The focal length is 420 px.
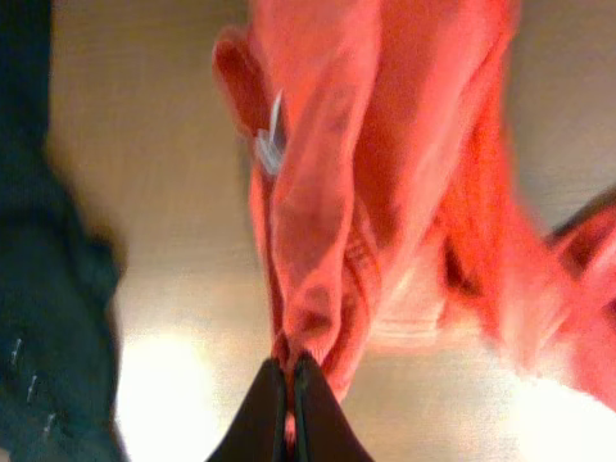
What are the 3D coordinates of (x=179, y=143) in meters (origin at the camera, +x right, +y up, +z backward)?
(-0.102, 0.070, -0.326)

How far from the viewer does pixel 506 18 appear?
27.5 cm

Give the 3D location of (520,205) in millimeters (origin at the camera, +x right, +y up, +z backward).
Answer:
(158, 19, -315)

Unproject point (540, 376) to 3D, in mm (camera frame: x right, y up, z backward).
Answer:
(175, -109, -315)

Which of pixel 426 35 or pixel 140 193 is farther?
pixel 140 193

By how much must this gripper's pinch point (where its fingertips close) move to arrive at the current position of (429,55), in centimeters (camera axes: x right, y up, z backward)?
(7.4, 13.6, -14.9)

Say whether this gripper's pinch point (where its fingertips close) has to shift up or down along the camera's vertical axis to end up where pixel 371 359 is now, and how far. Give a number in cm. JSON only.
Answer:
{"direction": "down", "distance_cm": 7.7}

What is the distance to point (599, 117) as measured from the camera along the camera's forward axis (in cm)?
29.5

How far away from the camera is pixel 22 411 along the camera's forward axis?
384 mm

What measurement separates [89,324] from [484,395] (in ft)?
1.145

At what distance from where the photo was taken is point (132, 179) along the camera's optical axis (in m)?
0.337

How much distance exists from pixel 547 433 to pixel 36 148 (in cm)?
49.3

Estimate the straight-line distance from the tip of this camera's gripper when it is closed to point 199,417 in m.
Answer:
0.343

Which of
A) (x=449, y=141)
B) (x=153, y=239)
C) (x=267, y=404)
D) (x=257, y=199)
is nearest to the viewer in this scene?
(x=267, y=404)

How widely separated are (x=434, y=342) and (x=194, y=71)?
287mm

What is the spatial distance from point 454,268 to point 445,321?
0.042 meters

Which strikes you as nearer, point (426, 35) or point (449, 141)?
point (426, 35)

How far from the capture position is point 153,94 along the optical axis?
318 millimetres

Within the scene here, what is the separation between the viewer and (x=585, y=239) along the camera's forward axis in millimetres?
304

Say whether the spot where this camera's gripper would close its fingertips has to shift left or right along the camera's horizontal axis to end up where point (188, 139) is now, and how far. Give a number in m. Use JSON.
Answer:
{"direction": "left", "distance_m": 0.091}

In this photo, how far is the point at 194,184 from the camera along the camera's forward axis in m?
0.334

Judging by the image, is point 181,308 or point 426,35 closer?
point 426,35

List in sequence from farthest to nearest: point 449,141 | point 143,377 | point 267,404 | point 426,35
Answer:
point 143,377 > point 449,141 > point 426,35 > point 267,404

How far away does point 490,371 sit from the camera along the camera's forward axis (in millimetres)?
351

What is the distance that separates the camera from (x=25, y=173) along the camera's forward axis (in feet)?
1.094

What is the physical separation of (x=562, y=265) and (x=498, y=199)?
64mm

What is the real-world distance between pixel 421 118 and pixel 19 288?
0.353 meters
